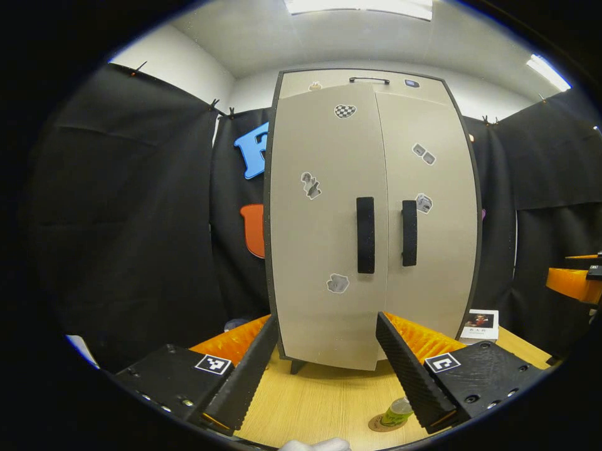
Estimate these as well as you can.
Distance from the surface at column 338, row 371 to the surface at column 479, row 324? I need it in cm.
49.2 centimeters.
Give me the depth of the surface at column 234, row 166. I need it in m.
1.068 meters.
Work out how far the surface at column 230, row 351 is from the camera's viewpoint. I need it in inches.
3.3 inches.
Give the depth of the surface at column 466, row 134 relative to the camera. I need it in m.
0.329 meters.
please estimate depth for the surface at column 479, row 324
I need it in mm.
369 millimeters.
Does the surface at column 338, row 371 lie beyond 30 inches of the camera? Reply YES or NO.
NO.
